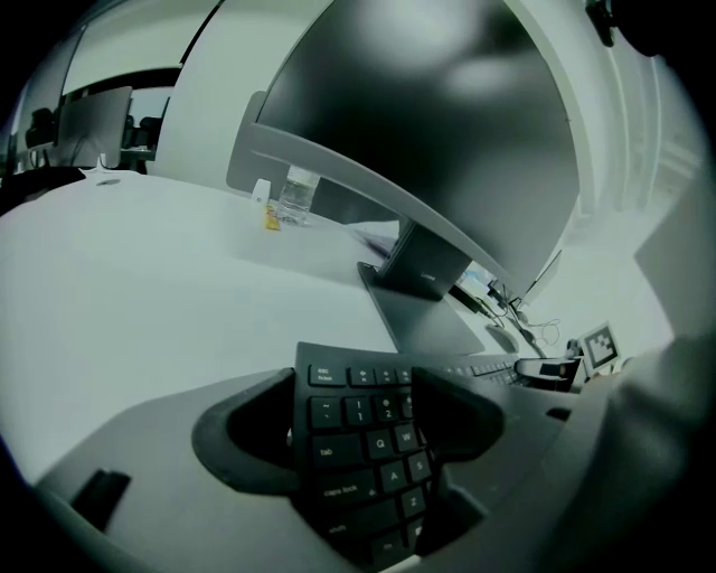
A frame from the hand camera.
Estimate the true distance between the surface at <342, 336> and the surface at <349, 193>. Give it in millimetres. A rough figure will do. approx. 387 millimetres
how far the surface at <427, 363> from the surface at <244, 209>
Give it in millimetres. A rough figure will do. approx. 409 millimetres
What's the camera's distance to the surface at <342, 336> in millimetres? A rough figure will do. approx. 158 millimetres
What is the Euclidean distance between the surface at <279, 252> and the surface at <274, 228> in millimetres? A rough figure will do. approx. 85 millimetres
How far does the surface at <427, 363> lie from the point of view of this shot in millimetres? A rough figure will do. approx. 141 millimetres
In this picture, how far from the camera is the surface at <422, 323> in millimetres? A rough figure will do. approx. 222 millimetres
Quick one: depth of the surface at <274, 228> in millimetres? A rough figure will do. approx. 280 millimetres
